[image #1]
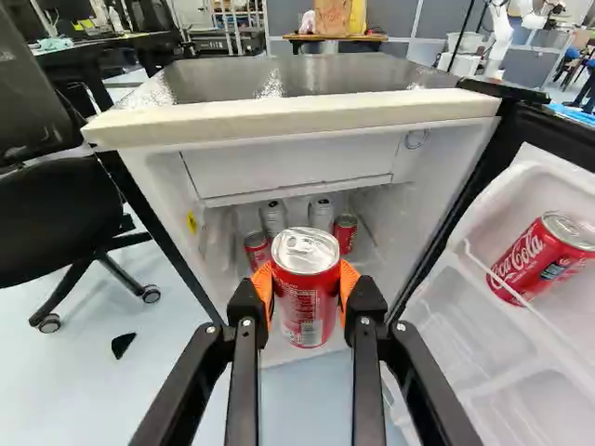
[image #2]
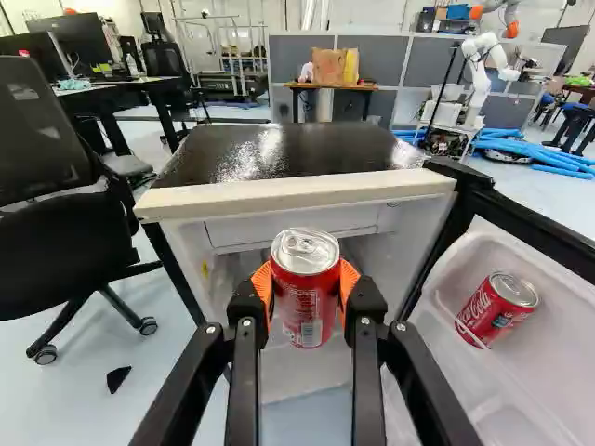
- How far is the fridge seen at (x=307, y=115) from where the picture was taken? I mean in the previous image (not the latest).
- Around 21.6 centimetres.
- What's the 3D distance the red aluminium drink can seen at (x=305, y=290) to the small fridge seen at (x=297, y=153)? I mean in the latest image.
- Around 30.0 centimetres.
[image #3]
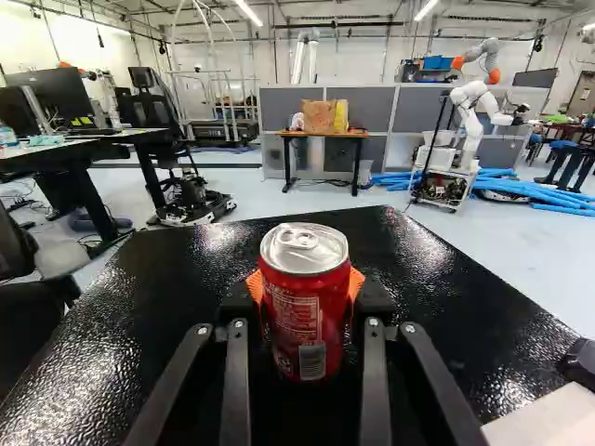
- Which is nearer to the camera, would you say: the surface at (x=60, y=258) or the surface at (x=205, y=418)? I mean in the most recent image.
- The surface at (x=205, y=418).
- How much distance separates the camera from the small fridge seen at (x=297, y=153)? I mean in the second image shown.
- Around 40.0 centimetres.
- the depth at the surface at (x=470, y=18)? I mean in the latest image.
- Around 567.2 centimetres.
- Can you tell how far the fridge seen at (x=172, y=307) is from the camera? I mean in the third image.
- Around 21.9 centimetres.
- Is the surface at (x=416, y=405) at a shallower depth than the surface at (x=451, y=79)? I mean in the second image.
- Yes.
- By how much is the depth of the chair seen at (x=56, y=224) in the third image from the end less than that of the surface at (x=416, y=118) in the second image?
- 242.7 centimetres.
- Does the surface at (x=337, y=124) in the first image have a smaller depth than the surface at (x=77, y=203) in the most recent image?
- Yes.
